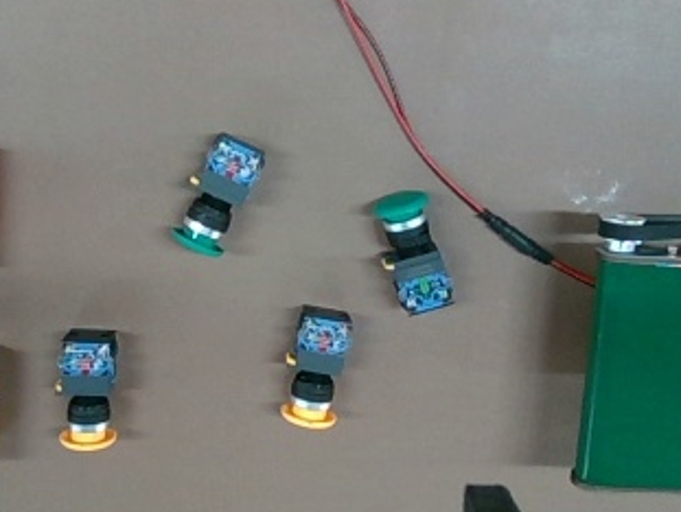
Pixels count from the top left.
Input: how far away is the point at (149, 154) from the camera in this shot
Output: Approximately 0.570 m.
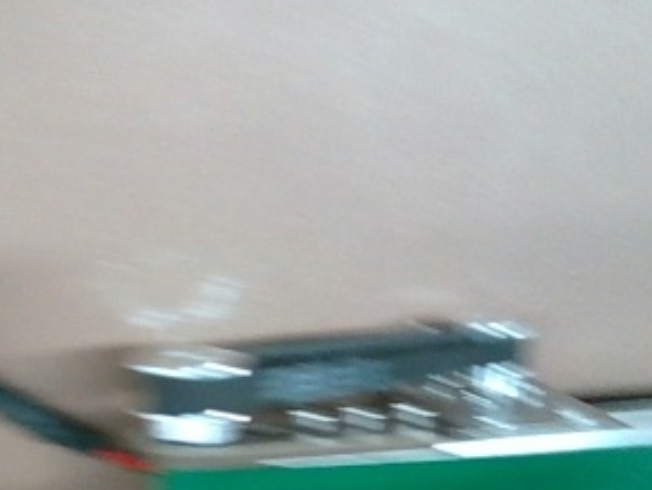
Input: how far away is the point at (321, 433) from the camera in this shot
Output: Approximately 0.238 m.
